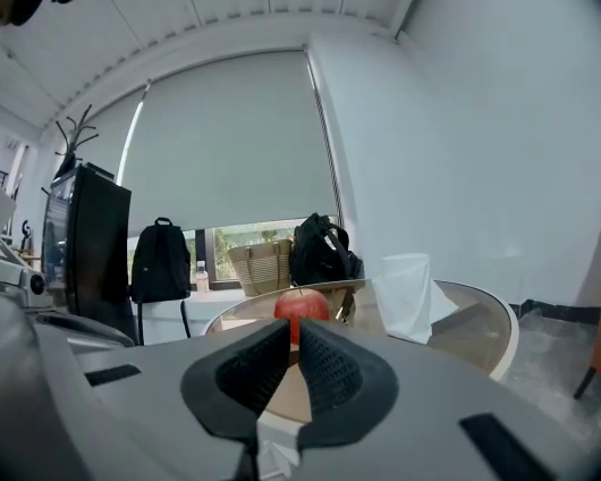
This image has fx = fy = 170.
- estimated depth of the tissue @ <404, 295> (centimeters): 19.7
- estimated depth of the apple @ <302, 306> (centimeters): 21.7
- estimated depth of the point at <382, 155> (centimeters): 87.6
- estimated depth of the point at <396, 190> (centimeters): 86.1
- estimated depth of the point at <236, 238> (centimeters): 120.1
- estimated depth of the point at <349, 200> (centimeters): 91.9
